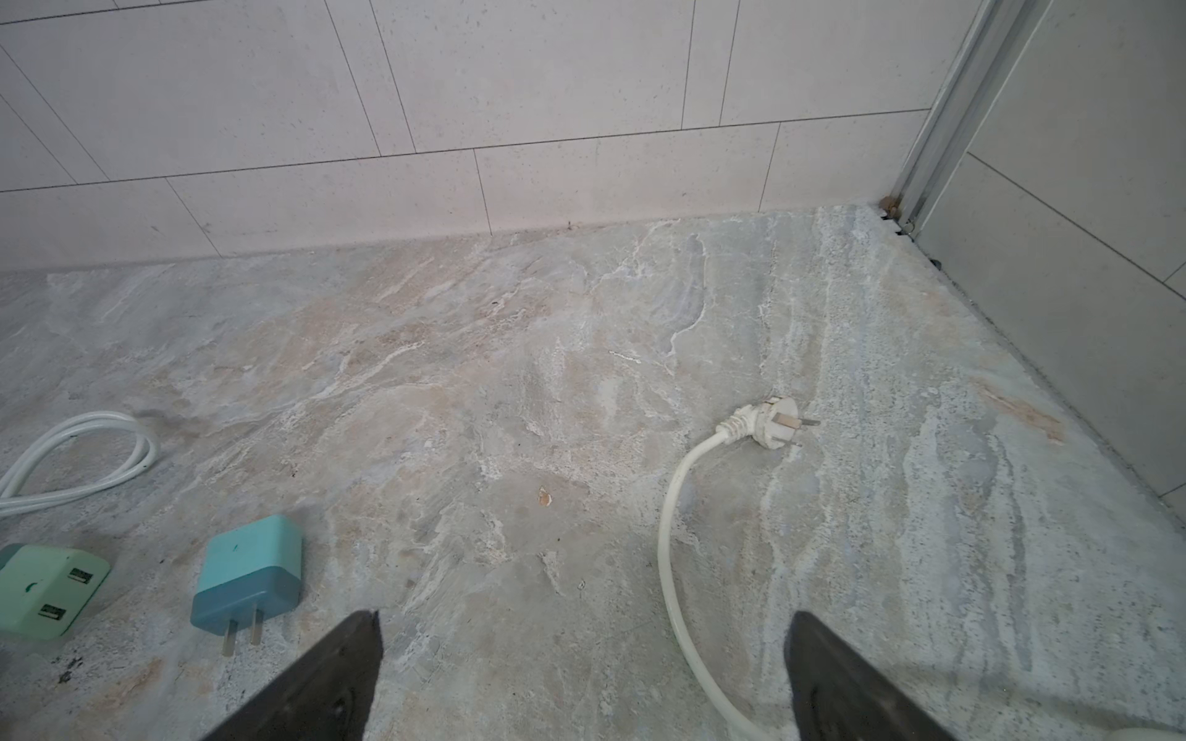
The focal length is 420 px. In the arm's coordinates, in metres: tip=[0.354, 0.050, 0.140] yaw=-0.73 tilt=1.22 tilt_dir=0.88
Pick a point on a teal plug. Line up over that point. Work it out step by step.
Teal plug: pixel (249, 582)
Spot straight below the gripper: (593, 725)
Offset right in the picture: about -0.173 m
Offset up in the picture: about 0.056 m
Picture right, in the arm's axes = (cos(yaw), sin(yaw)) = (cos(-0.73), sin(-0.73)) = (0.745, -0.667)
Picture up, in the arm's axes = (-sin(yaw), cos(yaw)) = (0.667, 0.745)
Move = offset right * picture right + offset up * picture up = -0.173 * (0.745, -0.667) + 0.056 * (0.667, 0.745) = (-0.092, 0.157) m
Target = tip + move = (0.354, 0.050) + (-0.092, 0.157) = (0.262, 0.207) m
Distance to move = sqrt((-0.092)^2 + 0.157^2) = 0.182 m
Lined up already (within 0.02 m)? 0.182 >= 0.02, so no
